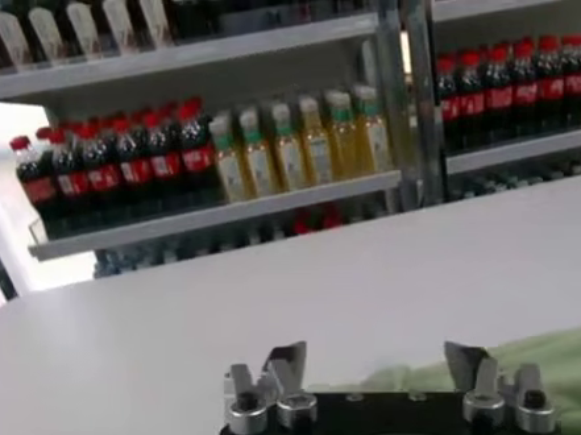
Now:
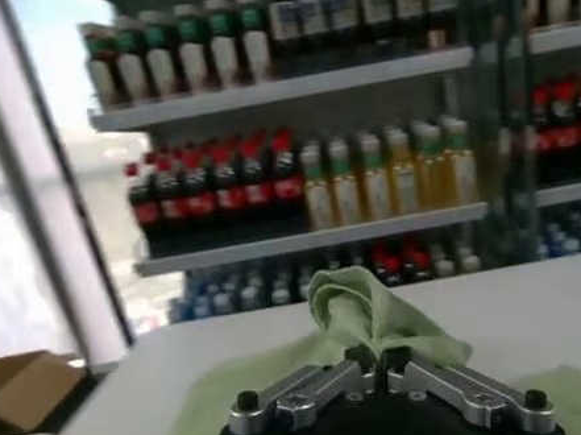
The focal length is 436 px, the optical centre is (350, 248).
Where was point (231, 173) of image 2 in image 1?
[133, 145]
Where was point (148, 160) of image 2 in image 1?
[41, 134]
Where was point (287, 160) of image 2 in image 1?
[195, 129]
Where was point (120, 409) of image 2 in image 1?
out of view
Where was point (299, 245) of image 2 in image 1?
[213, 220]
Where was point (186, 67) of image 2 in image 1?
[75, 29]
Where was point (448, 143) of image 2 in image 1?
[360, 110]
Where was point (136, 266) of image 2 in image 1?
[31, 249]
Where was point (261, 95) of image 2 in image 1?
[163, 61]
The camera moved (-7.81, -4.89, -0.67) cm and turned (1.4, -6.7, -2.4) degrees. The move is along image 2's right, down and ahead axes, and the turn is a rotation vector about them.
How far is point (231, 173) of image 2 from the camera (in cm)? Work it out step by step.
Same point in image 1: (133, 145)
Lens distortion: small
Corrected for the turn = (133, 145) rotated by (-1.4, 6.7, 2.4) degrees = (198, 153)
Disparity in x = 198 − 231 = -33 px
Pixels from centre = 198 − 350 = -152 px
Depth = (focal length × move right − pixels from centre × move ahead) / disparity = (436 × (-7.81) − (-152) × (-0.67)) / (-33) = (-3405.16 − 101.84) / (-33) = -3507 / (-33) = 106.3 cm
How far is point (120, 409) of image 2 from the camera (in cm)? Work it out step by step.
Same point in image 1: out of view, so can't triangulate
Estimated depth ≈ 42.7 cm
